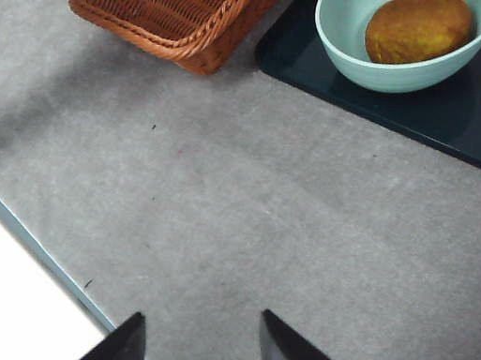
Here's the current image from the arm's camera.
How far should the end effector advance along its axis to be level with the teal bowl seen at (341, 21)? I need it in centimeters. ~26.1cm
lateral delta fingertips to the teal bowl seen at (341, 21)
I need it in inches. right by 4.3in
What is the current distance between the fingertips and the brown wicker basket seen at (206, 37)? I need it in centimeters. ~28.1cm
